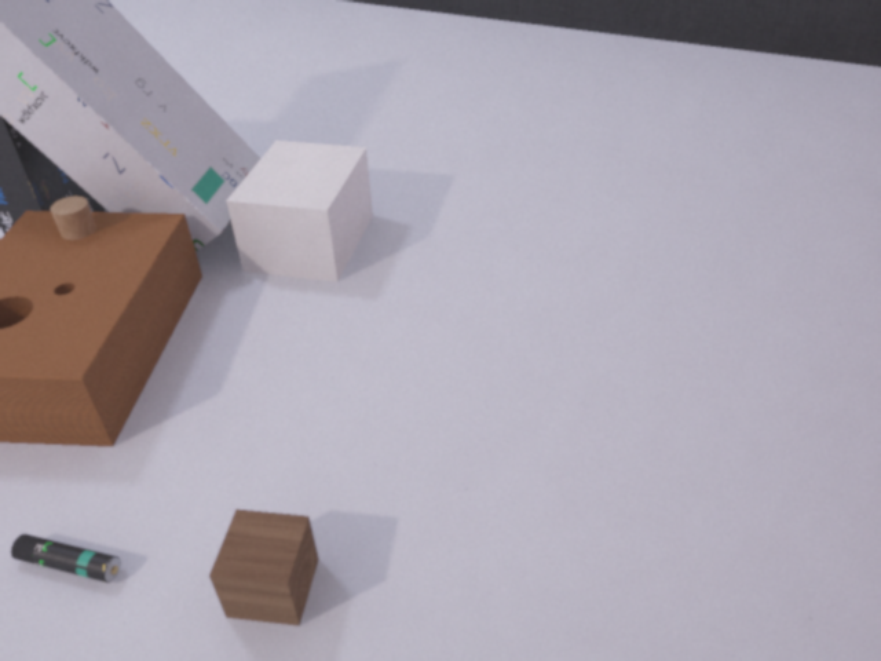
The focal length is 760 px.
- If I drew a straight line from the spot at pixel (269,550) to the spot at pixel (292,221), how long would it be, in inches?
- 8 in.
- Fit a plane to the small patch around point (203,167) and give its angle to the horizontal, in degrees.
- 52°.
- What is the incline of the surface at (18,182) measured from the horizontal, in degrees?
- 90°.
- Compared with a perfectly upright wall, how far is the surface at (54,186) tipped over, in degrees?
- 0°.
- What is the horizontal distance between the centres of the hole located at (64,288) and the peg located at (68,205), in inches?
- 2 in.
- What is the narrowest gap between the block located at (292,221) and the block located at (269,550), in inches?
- 7 in.
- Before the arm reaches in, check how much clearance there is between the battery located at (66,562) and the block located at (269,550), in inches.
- 2 in.
